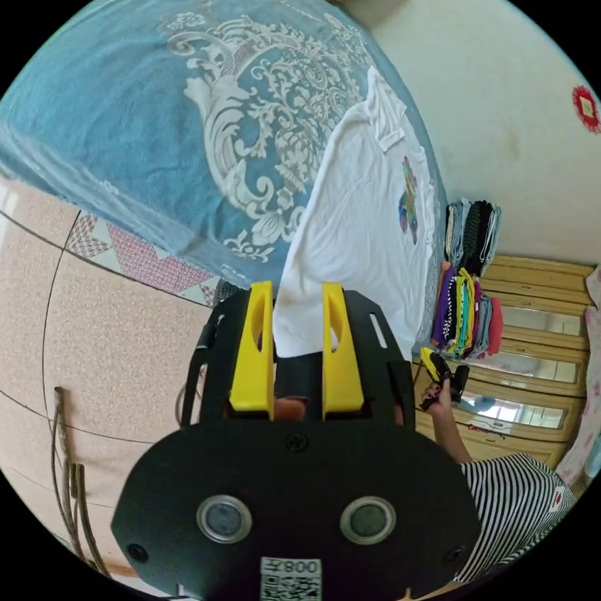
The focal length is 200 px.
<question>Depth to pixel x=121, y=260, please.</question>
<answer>442 millimeters</answer>
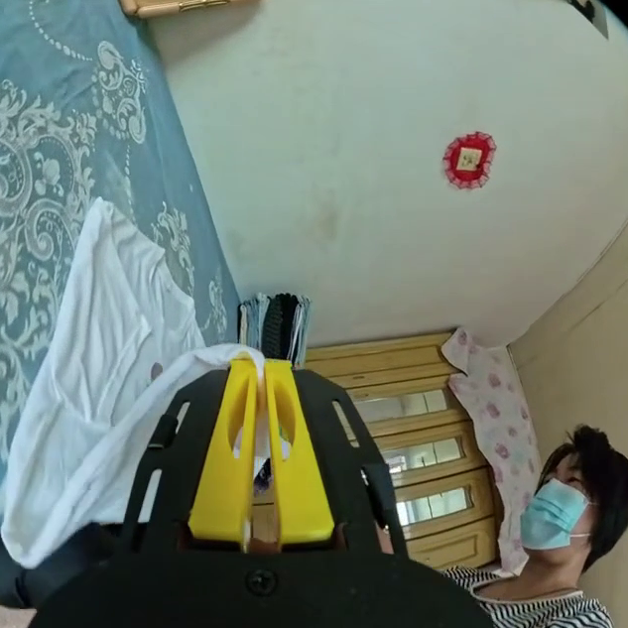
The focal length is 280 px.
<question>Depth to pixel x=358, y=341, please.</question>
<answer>2303 millimeters</answer>
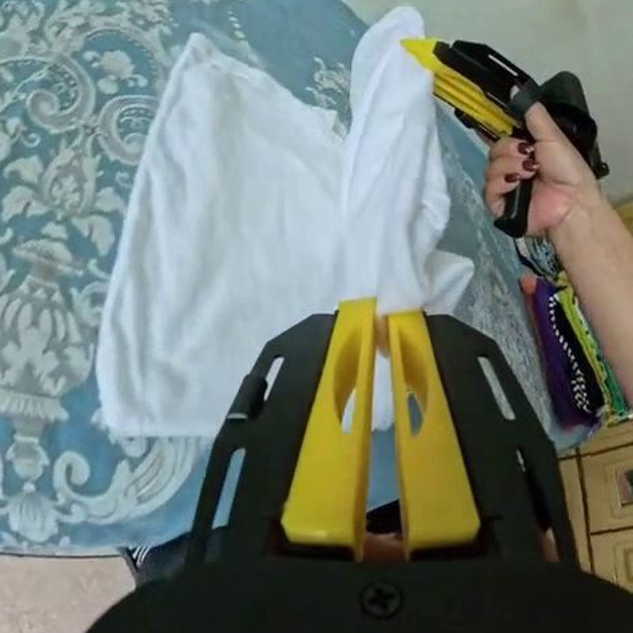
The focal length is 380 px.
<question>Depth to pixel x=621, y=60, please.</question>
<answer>774 millimeters</answer>
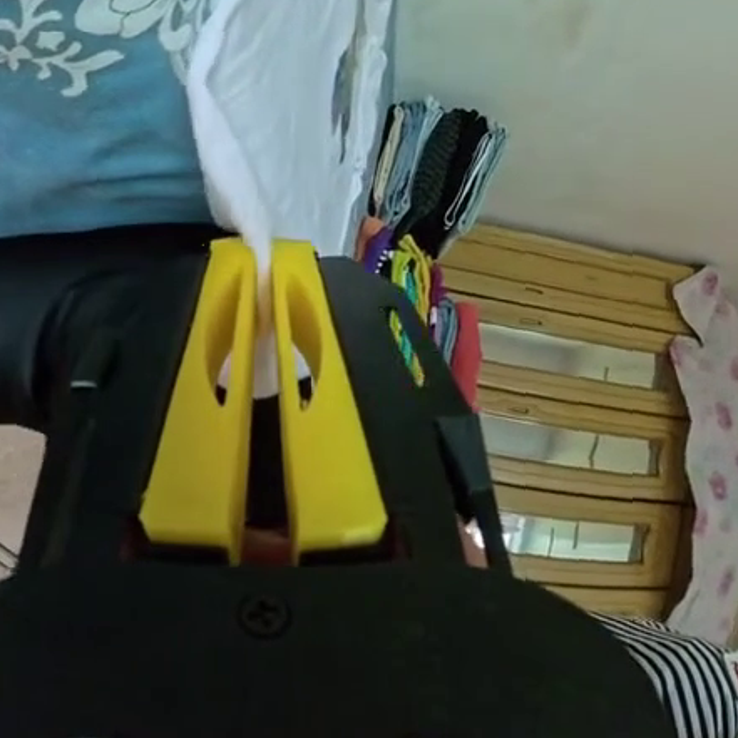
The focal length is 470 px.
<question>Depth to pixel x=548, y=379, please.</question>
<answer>2056 millimeters</answer>
